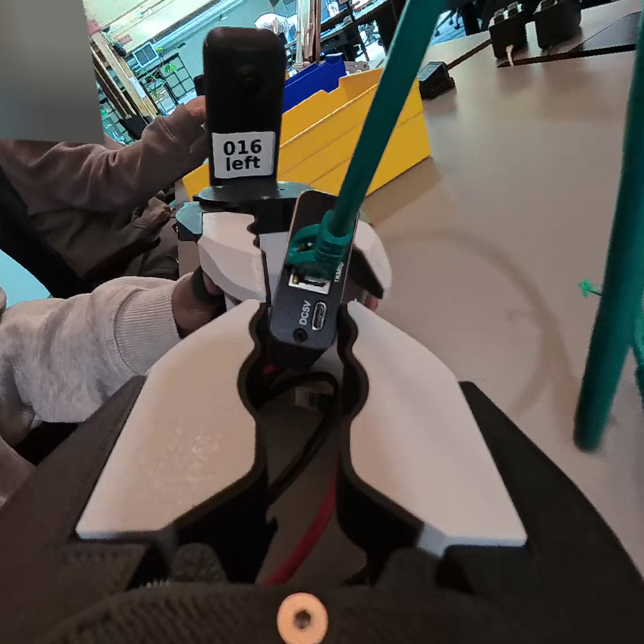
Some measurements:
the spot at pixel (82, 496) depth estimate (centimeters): 6.6
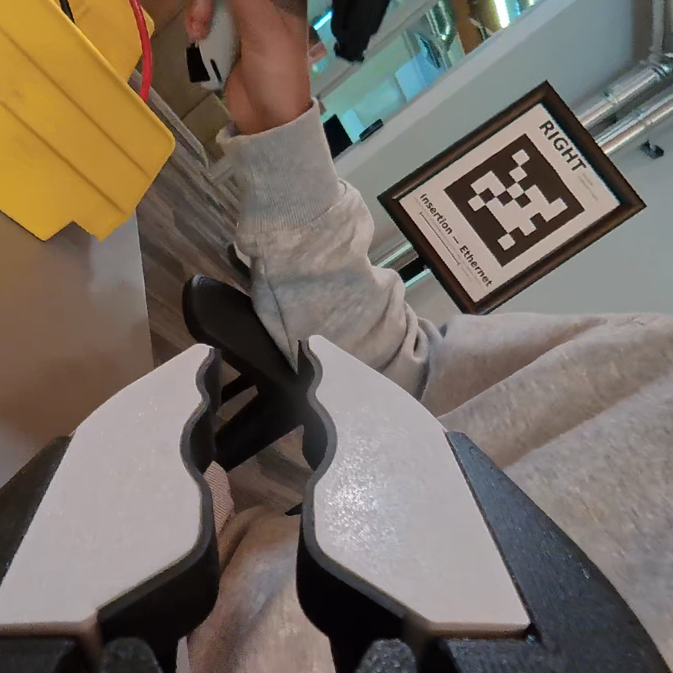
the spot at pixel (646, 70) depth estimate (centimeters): 299.6
